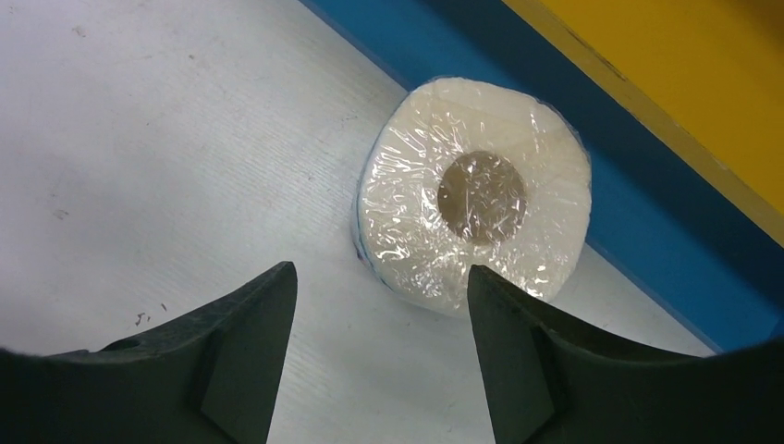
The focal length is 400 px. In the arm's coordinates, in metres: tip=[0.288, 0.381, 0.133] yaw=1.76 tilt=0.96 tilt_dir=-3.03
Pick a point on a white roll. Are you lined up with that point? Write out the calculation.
White roll: at (474, 189)
Where the gripper would land if it went straight down: (376, 269)
Offset right in the image ≈ 0.041 m
Offset up in the image ≈ 0.034 m
Image right, in the arm's axes = (cos(yaw), sin(yaw)) = (cos(1.76), sin(1.76)) = (-0.188, 0.982)
Image up, in the arm's axes = (-sin(yaw), cos(yaw)) = (-0.982, -0.188)
Move = offset right · image right + offset up · image up = 0.041 · (-0.188, 0.982) + 0.034 · (-0.982, -0.188) = (-0.041, 0.034) m
Goal = tip + move = (0.288, 0.381) + (-0.041, 0.034) = (0.247, 0.415) m
Distance to move = √((-0.041)² + 0.034²) = 0.053 m
Lined up (within 0.02 m)? 0.053 ≥ 0.02, so no
